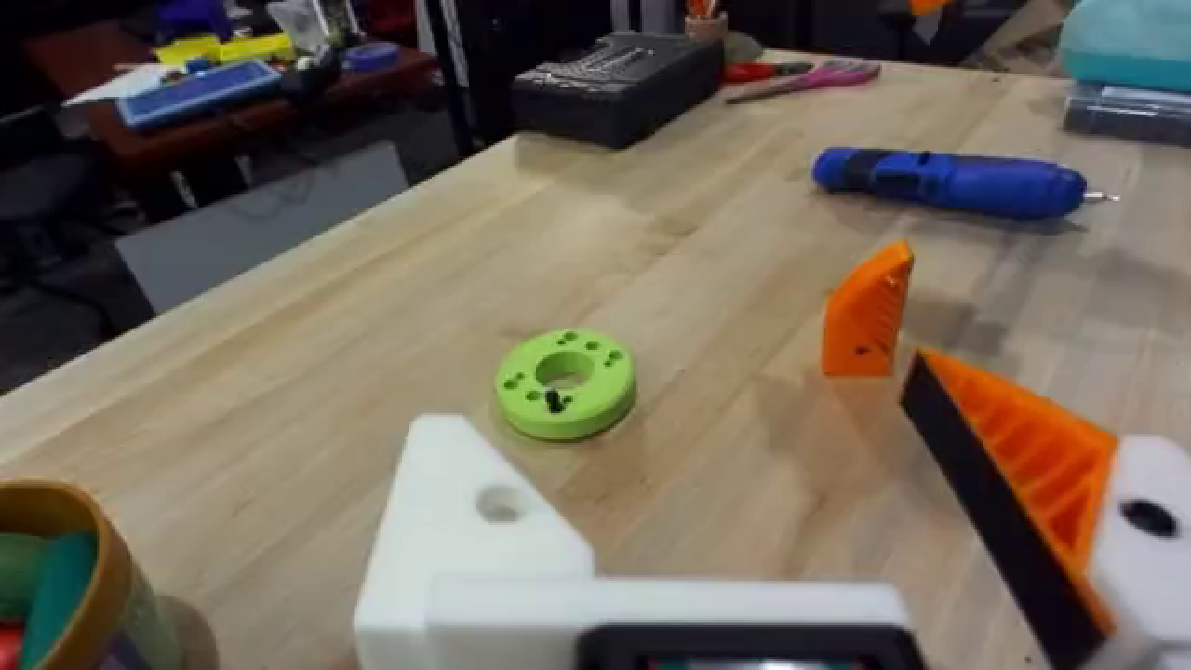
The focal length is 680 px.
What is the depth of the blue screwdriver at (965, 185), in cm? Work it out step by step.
Real span ~ 4.2 cm
Edges: (964, 209), (968, 157)
Apparent span = sqrt((968 - 964)**2 + (209 - 157)**2) = 52 px
Distance = focal length * real span / apparent span = 680 * 4.2 / 52 = 54.9 cm
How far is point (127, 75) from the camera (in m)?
1.626
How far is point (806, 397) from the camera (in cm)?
41.8
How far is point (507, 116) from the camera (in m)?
2.733
